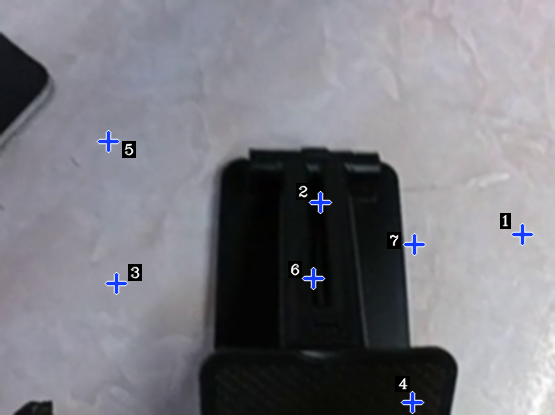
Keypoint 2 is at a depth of 8.0 in.
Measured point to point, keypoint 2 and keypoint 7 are 2.0 in apart.
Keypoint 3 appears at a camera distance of 8.7 in.
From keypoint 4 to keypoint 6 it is 2.0 in.
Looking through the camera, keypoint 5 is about 9.6 in away.
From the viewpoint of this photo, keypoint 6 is 7.3 in away.
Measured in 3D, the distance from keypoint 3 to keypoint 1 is 6.4 in.
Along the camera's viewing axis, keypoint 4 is 6.0 in out.
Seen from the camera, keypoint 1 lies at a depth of 9.2 in.
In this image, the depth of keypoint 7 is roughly 9.1 in.
